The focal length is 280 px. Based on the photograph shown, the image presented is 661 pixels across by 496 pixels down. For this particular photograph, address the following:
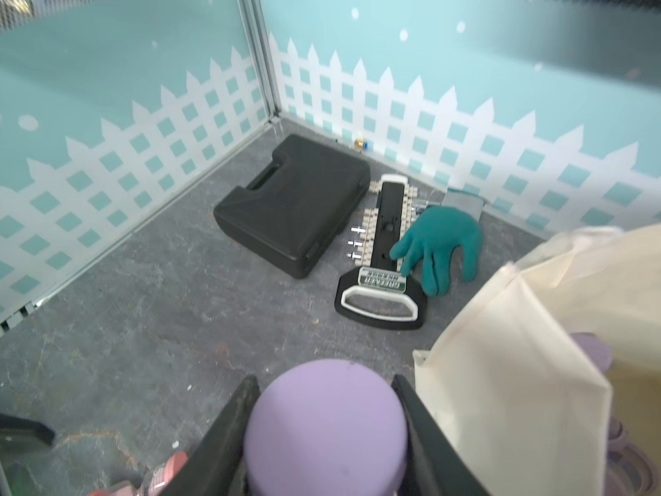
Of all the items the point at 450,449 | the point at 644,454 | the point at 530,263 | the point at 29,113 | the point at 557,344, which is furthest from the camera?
the point at 29,113

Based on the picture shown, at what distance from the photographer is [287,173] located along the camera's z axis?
0.499m

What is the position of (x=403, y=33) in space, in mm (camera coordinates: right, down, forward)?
(119, -327, 447)

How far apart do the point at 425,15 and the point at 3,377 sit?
79.8cm

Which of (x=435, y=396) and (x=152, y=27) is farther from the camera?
(x=152, y=27)

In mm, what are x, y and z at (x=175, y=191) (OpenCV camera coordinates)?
(-372, -127, 657)

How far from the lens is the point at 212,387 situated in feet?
1.243

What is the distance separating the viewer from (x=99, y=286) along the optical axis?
47.4 cm

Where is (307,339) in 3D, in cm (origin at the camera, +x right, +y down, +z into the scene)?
(-3.4, 12.4, 40.6)

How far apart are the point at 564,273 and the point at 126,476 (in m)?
0.483

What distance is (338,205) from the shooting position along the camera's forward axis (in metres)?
0.456

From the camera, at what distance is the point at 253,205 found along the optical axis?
46.3cm

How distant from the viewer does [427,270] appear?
427mm

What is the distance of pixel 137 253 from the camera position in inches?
19.96

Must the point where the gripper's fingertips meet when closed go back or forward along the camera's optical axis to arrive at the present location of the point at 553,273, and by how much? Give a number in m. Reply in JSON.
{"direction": "forward", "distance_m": 0.077}

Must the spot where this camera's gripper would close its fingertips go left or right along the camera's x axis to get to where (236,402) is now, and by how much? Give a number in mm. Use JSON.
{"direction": "left", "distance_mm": 27}

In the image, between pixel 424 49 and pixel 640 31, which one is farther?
pixel 424 49

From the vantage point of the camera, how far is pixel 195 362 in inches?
15.66

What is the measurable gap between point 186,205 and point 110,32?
28.1 cm

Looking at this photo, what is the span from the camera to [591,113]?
36.5cm

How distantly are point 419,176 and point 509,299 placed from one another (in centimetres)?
46.2

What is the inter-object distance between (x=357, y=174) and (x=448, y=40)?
0.227 m

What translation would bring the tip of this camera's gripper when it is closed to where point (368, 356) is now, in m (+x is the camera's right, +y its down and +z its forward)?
(0.053, 0.091, 0.293)

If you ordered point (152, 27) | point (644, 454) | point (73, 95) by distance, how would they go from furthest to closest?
1. point (152, 27)
2. point (73, 95)
3. point (644, 454)

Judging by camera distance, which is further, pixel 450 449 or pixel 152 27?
pixel 152 27

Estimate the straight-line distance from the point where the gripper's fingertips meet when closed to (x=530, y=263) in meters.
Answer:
0.152

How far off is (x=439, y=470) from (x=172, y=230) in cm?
57.8
